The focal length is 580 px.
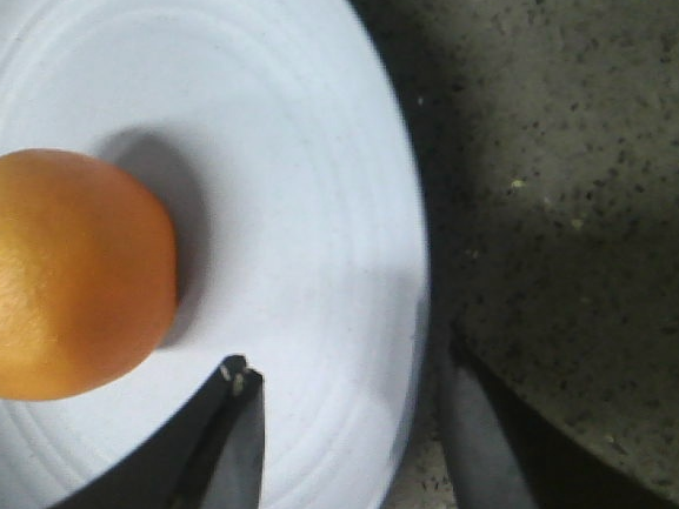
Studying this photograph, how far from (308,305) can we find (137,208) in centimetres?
5.8

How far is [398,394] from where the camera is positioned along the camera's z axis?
0.466 ft

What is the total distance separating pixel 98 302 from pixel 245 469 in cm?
7.7

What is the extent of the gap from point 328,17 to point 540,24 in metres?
0.051

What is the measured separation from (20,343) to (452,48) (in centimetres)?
13.6

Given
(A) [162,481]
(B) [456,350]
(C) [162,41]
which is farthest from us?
(C) [162,41]

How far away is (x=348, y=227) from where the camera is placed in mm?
160

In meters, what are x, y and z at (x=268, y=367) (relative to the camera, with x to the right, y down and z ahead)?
(-0.022, 0.035, 0.181)

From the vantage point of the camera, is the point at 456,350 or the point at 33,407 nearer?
the point at 456,350

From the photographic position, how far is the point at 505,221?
0.147 metres

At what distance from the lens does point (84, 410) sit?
22.9 cm

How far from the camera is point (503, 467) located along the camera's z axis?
77 mm

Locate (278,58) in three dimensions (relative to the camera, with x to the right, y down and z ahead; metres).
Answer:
(-0.018, -0.056, 0.165)

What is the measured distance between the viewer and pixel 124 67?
19.7 centimetres

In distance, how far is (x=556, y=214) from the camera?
14.2 cm

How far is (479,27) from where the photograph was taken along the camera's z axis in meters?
0.146

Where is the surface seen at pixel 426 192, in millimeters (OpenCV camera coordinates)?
(24, -17, 156)

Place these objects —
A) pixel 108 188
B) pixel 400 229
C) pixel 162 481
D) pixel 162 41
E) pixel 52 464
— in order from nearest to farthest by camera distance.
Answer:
pixel 162 481, pixel 400 229, pixel 108 188, pixel 162 41, pixel 52 464

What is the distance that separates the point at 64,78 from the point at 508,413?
19.7 cm

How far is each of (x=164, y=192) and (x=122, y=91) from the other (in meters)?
0.038

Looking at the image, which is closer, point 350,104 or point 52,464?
point 350,104

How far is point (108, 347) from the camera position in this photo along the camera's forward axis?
163 millimetres

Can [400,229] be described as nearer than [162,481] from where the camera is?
No
